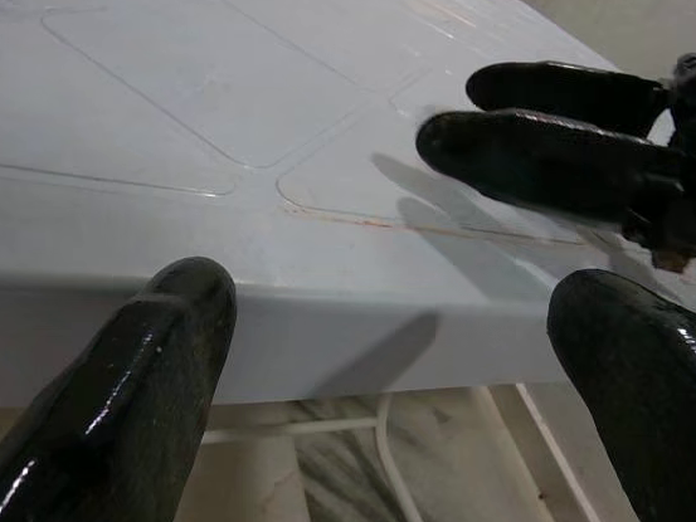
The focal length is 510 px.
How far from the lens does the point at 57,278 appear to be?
0.311 feet

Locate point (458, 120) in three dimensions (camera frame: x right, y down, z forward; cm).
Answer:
(3.6, -4.6, 16.6)

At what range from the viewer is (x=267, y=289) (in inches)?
4.45

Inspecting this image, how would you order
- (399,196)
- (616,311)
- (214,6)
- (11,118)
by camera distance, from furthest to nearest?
(214,6)
(399,196)
(11,118)
(616,311)

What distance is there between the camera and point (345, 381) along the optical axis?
13.7 cm

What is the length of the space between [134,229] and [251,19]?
7.73 inches

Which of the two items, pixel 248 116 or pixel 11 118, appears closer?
pixel 11 118

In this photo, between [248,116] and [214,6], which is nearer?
[248,116]

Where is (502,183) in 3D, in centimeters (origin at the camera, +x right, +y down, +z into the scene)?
(5.1, -2.6, 16.6)

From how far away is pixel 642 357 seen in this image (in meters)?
0.07

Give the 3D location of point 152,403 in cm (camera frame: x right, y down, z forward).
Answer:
(-2.5, 1.8, 6.5)

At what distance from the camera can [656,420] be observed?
70mm

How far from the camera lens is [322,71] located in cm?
24.3

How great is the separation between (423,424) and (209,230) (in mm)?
976

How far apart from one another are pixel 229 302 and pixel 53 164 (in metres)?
0.06

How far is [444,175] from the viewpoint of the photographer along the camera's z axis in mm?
175

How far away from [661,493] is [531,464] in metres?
1.07

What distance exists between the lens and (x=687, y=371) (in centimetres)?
6.5

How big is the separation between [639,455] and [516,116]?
109 mm

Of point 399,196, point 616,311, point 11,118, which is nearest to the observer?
point 616,311

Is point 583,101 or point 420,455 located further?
point 420,455

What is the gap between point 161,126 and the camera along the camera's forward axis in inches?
5.90

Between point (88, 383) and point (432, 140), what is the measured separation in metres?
0.14
